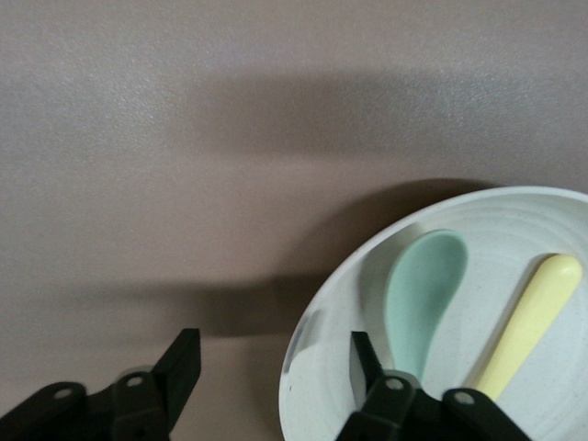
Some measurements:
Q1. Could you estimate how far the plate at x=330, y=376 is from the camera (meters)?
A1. ~0.187 meters

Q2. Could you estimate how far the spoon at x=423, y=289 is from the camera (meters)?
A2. ~0.170 meters

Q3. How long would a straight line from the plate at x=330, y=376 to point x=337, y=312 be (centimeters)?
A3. ~3.8 centimeters

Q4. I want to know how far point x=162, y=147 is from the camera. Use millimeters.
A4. ~149 millimeters

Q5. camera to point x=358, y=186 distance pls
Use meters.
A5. ~0.164 meters

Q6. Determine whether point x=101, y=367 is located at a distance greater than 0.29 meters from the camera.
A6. Nope

